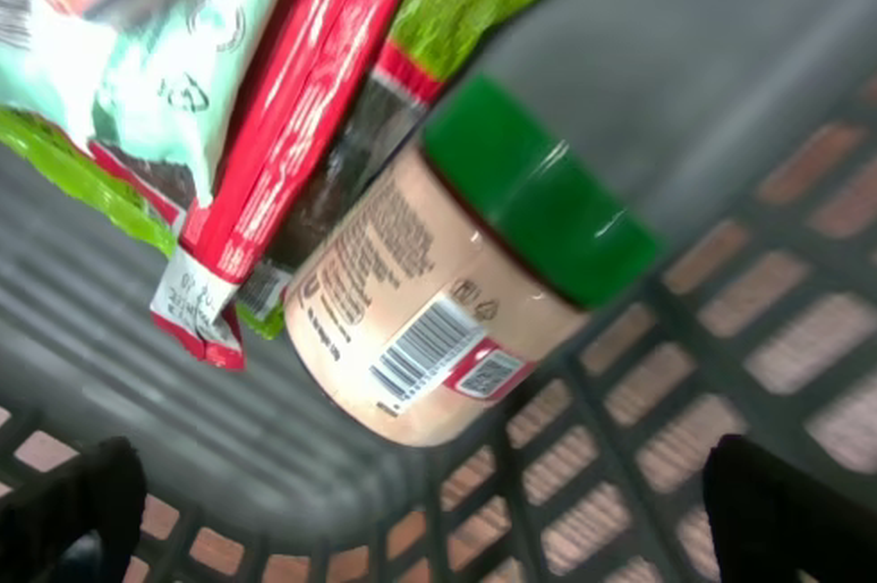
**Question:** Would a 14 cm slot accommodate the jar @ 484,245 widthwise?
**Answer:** Yes.

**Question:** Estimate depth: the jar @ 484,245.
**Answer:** About 12.6 cm.

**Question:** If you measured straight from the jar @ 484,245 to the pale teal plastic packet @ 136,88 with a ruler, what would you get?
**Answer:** About 8.9 cm.

